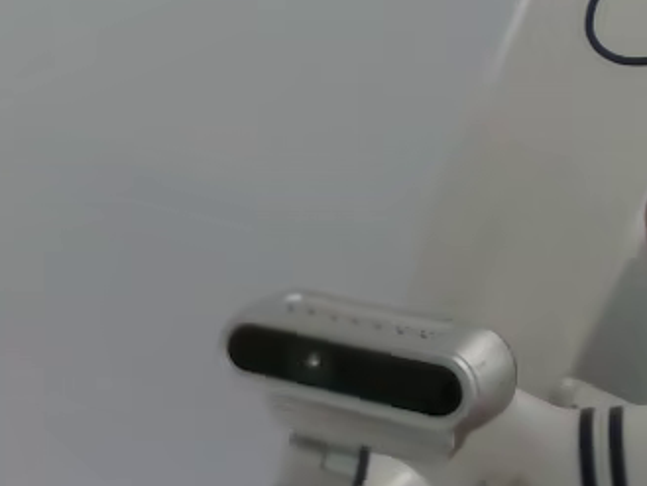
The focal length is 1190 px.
(1) Has pixel x=128, y=262 got more than 40 cm of space between it and the camera?
Solution: yes
(2) Compute the depth of pixel x=8, y=323 in camera coordinates. (Unit: cm)
Solution: about 75.2 cm
(3) Camera-to-pixel x=470, y=121 range in cm?
Solution: about 76.2 cm
(4) Depth reading at pixel x=203, y=83 in cm?
Solution: about 76.1 cm
(5) What's nearer the camera in this picture, pixel x=569, y=180 or pixel x=52, y=36?
Solution: pixel x=52, y=36
(6) Please report the distance between the lens and pixel x=286, y=79. (Unit: cm)
Solution: about 76.1 cm
